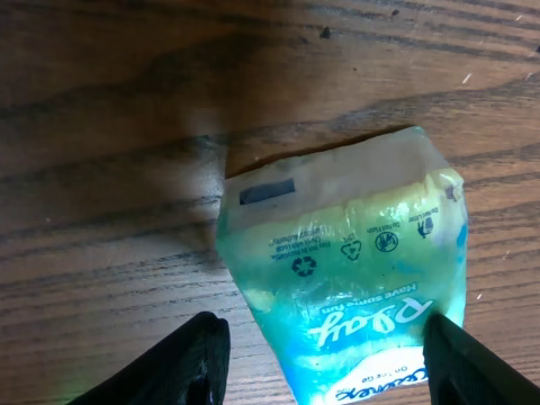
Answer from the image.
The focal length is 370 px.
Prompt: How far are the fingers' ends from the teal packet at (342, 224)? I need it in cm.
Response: 3.6 cm

